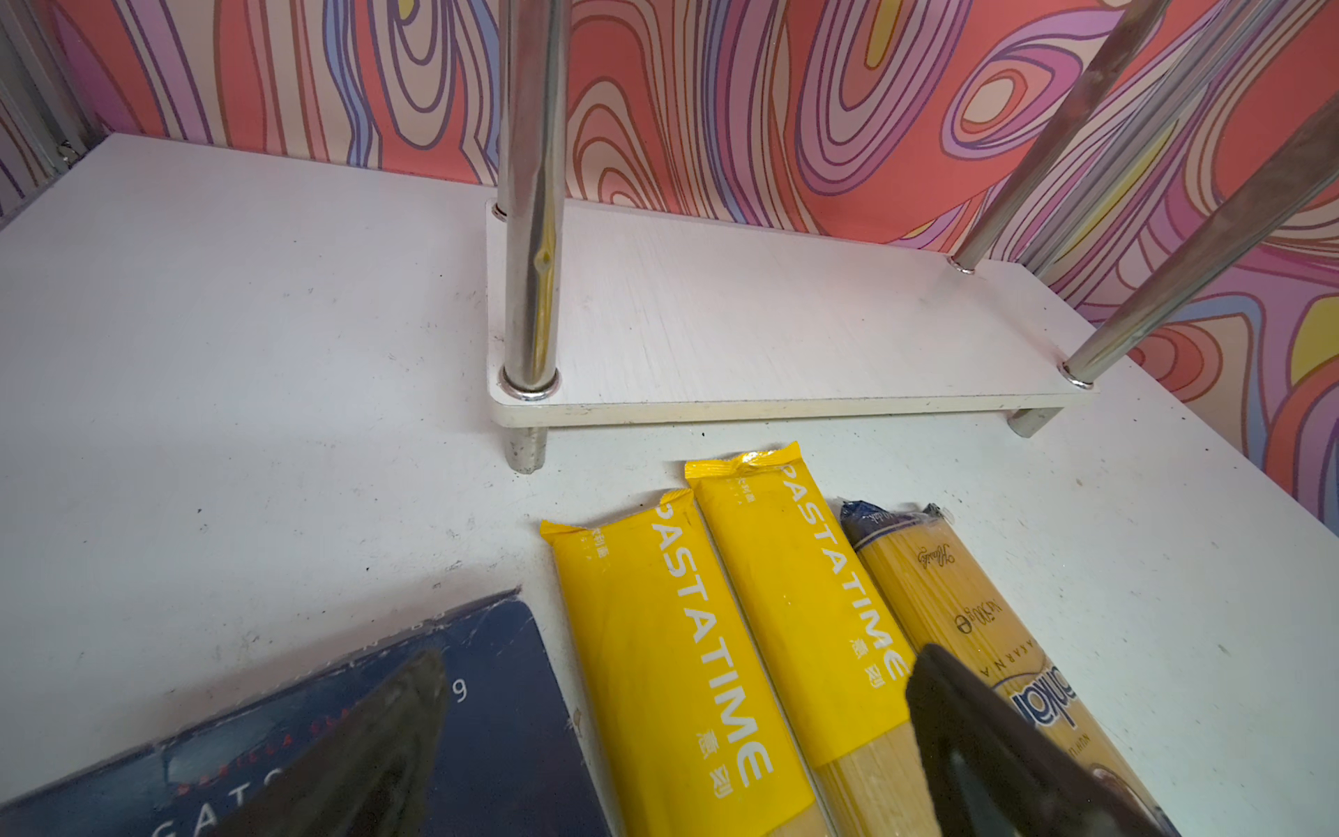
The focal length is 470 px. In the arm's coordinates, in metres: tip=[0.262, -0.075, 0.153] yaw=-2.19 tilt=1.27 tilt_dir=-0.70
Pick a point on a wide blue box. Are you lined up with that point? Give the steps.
Wide blue box: pixel (508, 725)
Spot straight below the gripper: (600, 771)
Gap right in the picture ≈ -0.031 m
Gap up in the picture ≈ 0.010 m
Picture right, in the arm's axes = (cos(yaw), sin(yaw)) = (cos(-2.19), sin(-2.19)) = (-0.580, -0.814)
Picture up, in the arm's axes = (-sin(yaw), cos(yaw)) = (0.814, -0.580)
Move = gap right · picture right + gap up · picture up = -0.031 · (-0.580, -0.814) + 0.010 · (0.814, -0.580) = (0.026, 0.019) m
Goal = tip + move = (0.262, -0.075) + (0.026, 0.019) = (0.288, -0.056) m
Distance to move = √(0.026² + 0.019²) = 0.032 m
Lined up (within 0.02 m)? 0.032 ≥ 0.02, so no
